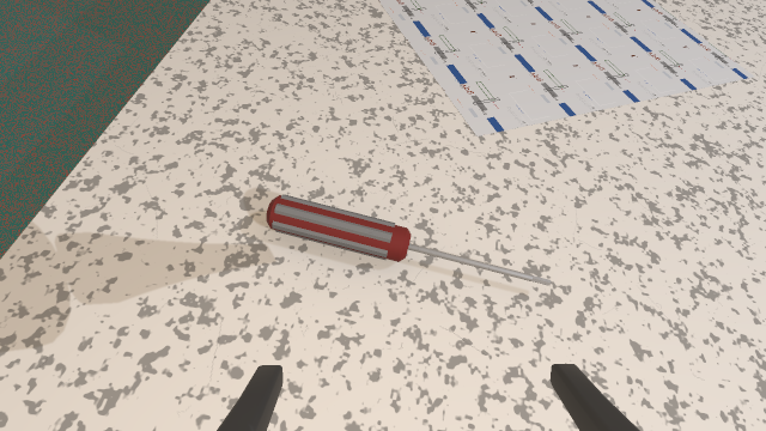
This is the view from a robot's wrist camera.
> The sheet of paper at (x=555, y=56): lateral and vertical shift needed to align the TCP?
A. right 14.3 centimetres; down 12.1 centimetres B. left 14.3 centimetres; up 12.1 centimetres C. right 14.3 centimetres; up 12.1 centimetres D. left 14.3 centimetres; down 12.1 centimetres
C
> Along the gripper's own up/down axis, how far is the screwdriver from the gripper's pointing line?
up 1.0 centimetres
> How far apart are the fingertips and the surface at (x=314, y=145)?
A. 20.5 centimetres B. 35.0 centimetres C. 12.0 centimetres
A
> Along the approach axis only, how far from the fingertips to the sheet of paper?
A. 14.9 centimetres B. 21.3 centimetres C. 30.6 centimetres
C
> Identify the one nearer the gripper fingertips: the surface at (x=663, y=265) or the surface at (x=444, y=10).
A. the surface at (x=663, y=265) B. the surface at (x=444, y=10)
A
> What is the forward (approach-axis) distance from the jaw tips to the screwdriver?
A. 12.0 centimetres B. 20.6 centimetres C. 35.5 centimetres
A
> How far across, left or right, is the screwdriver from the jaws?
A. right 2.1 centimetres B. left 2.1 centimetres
B
